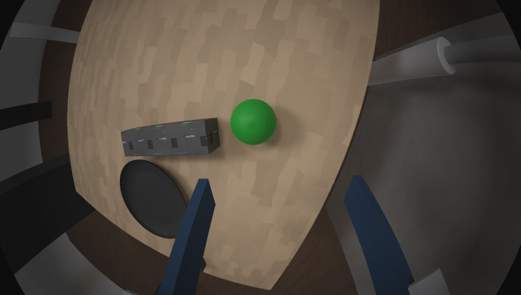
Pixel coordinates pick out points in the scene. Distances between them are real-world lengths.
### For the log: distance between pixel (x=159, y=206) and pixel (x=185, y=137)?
about 0.226 metres

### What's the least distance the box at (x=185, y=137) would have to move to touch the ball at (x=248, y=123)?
about 0.033 metres

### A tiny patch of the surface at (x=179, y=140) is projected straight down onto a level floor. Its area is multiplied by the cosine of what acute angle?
about 0°

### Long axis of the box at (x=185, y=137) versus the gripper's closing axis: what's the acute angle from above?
about 3°

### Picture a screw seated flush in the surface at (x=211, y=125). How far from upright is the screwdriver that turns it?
about 90°

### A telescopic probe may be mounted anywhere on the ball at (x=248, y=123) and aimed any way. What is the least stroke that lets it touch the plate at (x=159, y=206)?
about 0.165 metres

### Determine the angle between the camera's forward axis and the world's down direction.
about 15°

